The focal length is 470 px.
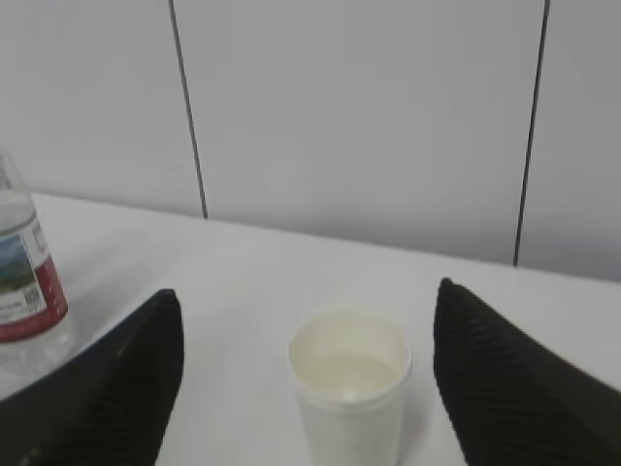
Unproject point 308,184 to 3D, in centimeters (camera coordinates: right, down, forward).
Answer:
(-0.6, -3.8, 59.0)

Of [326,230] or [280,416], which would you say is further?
[326,230]

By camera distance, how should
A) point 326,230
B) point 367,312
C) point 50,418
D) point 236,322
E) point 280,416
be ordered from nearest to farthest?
point 50,418
point 367,312
point 280,416
point 236,322
point 326,230

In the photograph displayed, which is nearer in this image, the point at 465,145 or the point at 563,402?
the point at 563,402

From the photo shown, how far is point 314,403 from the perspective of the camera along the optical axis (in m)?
0.249

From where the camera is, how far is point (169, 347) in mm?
109

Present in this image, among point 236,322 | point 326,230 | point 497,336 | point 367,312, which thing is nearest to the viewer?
point 497,336

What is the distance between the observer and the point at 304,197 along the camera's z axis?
1.968 ft

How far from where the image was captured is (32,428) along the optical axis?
66 mm

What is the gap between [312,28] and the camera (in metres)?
0.502

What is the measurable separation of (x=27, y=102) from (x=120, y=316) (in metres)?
0.417

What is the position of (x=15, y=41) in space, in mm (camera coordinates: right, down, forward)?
(-409, -240, 659)

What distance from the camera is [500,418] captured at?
0.087 m

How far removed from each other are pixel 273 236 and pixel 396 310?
209 millimetres

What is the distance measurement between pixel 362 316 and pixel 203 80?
15.36 inches

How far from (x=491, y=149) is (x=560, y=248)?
131 mm

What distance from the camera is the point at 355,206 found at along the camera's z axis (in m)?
0.579

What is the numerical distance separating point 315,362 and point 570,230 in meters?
0.341

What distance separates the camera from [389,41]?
1.575 feet

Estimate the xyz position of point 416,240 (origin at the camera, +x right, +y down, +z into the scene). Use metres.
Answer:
(0.125, 0.030, 0.570)

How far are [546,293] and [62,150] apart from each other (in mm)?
679

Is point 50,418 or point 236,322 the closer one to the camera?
point 50,418

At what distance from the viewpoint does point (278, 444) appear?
0.328 meters
